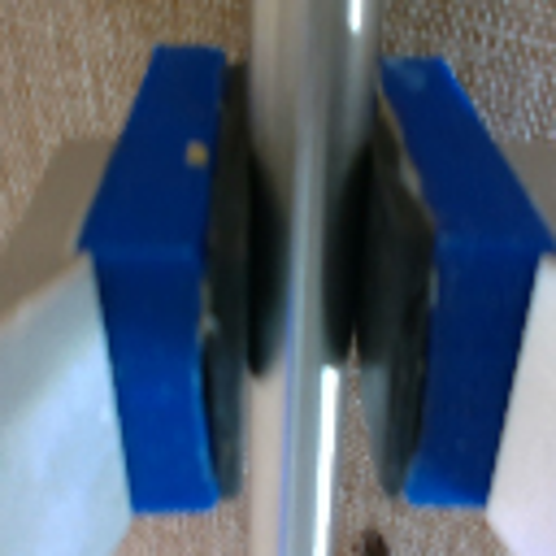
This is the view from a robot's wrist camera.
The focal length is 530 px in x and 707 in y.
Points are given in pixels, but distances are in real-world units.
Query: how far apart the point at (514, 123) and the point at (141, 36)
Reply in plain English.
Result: The distance of the point at (514, 123) from the point at (141, 36) is about 65 millimeters.
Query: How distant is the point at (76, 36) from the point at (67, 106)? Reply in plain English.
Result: The direct distance between the point at (67, 106) and the point at (76, 36) works out to 10 millimeters.
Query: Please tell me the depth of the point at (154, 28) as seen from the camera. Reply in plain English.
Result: The point at (154, 28) is at a depth of 95 millimeters.
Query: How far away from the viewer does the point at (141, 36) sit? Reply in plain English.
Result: The camera sees the point at (141, 36) at a depth of 96 millimeters.
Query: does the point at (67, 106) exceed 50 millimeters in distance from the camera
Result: yes
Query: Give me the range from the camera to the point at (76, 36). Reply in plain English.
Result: The camera sees the point at (76, 36) at a depth of 97 millimeters.
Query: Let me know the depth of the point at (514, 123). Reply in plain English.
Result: The camera depth at the point at (514, 123) is 91 millimeters.
